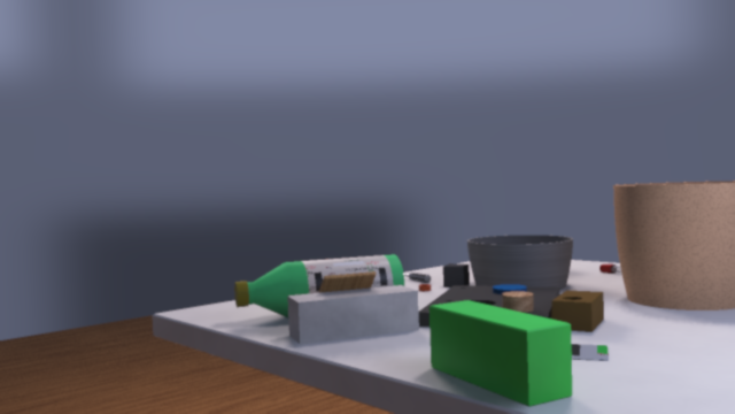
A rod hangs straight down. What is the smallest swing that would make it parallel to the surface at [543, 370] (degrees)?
0
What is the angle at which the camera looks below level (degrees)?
2
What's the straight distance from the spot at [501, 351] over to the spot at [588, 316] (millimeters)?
232
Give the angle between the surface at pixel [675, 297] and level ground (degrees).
78
